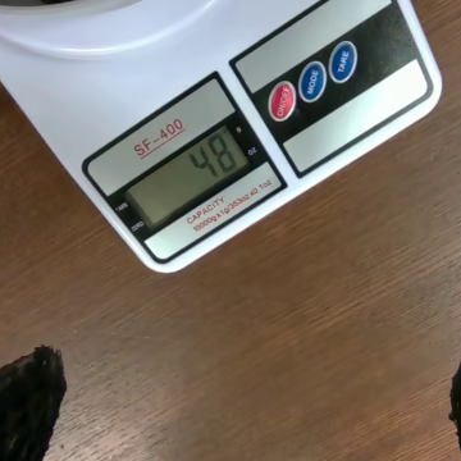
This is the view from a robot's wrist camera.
What's the forward offset of the display from the fingertips along the tool axis?
3.9 inches or so.
Does aligning the hand with the display involve moving right? Reply YES or NO.
NO
how far from the white scale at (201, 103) are the gripper tips right now
Distance is 4.5 inches.
Along the gripper frame's vertical axis, how far is the display from where the gripper points?
About 0.9 inches up.
